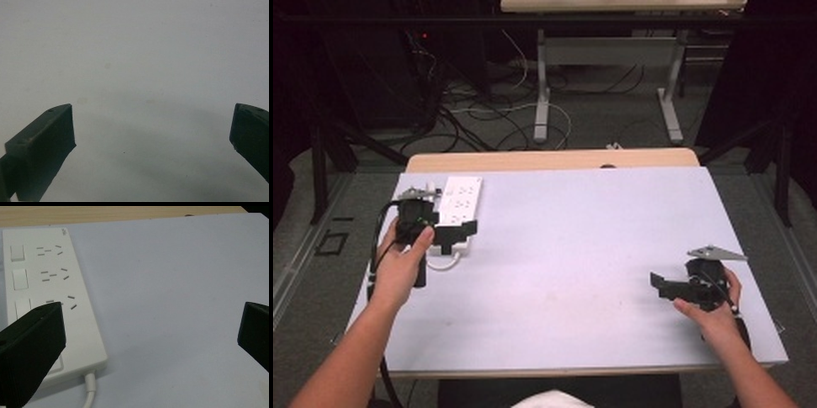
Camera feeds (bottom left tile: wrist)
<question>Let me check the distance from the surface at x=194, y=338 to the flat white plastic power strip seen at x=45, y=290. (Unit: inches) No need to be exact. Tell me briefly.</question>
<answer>About 8 inches.</answer>
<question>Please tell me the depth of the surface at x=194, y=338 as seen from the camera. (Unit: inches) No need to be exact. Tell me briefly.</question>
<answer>Close to 10 inches.</answer>
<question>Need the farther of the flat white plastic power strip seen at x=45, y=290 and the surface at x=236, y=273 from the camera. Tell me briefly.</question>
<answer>Looks like the surface at x=236, y=273.</answer>
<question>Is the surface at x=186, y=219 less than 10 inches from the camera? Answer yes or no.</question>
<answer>no</answer>
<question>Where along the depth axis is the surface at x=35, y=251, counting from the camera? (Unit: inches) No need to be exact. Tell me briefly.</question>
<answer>Depth: 9 inches.</answer>
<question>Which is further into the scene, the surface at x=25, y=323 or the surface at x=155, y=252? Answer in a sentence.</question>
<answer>The surface at x=155, y=252 is farther.</answer>
